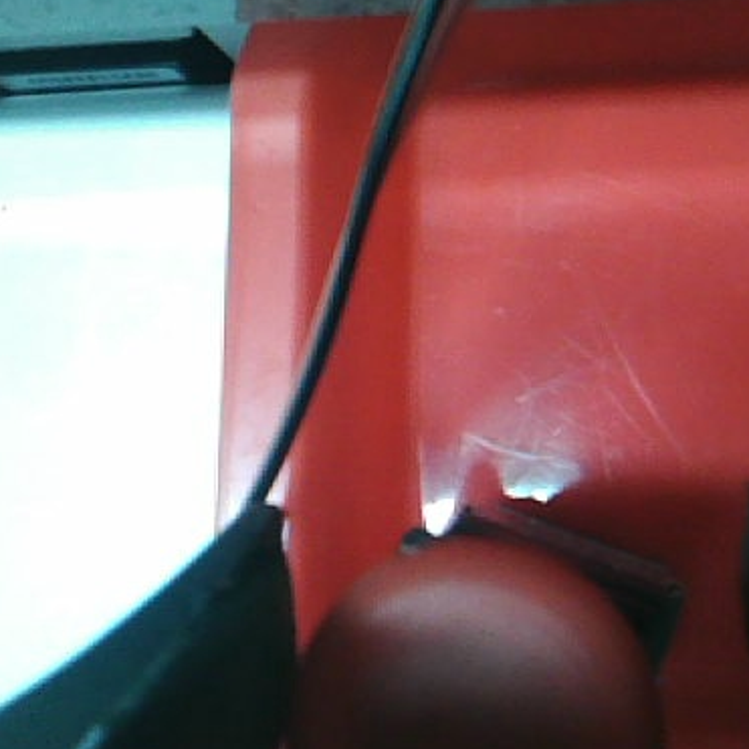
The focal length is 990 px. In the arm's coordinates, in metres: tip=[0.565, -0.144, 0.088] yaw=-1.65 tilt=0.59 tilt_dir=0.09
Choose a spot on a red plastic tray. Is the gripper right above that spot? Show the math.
Red plastic tray: pixel (701, 247)
Going straight down, the gripper lands at: (533, 572)
Error right in the picture: about 0.025 m
Error up in the picture: about 0.052 m
Picture right, in the arm's axes = (cos(yaw), sin(yaw)) = (cos(-1.65), sin(-1.65)) = (-0.079, -0.997)
Picture up, in the arm's axes = (-sin(yaw), cos(yaw)) = (0.997, -0.079)
Move = error right * picture right + error up * picture up = 0.025 * (-0.079, -0.997) + 0.052 * (0.997, -0.079) = (0.050, -0.029) m
Target = tip + move = (0.565, -0.144) + (0.050, -0.029) = (0.615, -0.173) m
Distance to move = sqrt(0.050^2 + (-0.029)^2) = 0.058 m
Lined up (within 0.02 m)? 0.058 >= 0.02, so no
